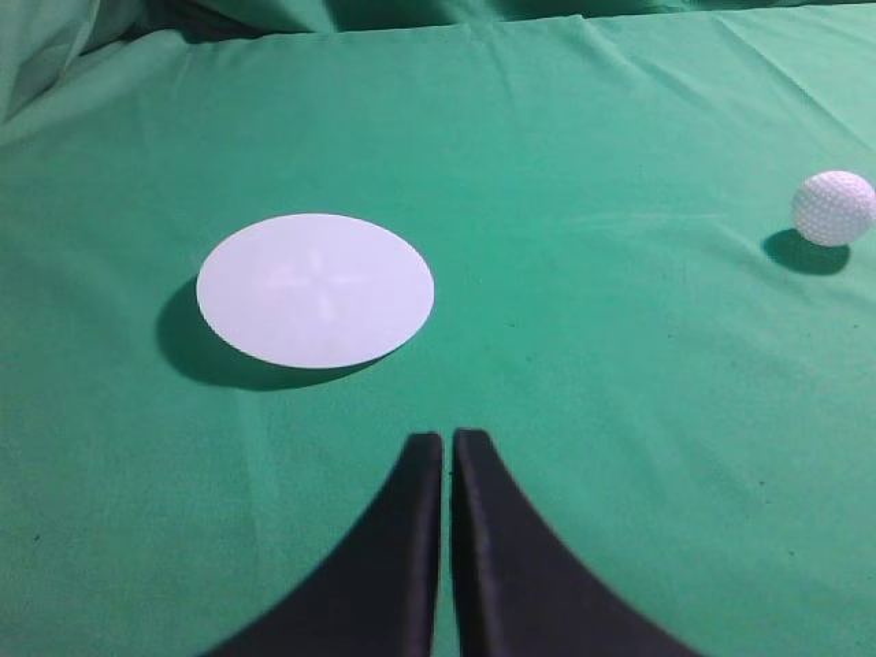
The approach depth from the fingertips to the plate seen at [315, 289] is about 22.6 cm.
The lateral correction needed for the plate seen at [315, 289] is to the left.
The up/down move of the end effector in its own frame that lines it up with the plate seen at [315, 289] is 4.4 cm down.
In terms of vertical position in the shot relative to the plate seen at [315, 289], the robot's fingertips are further down.
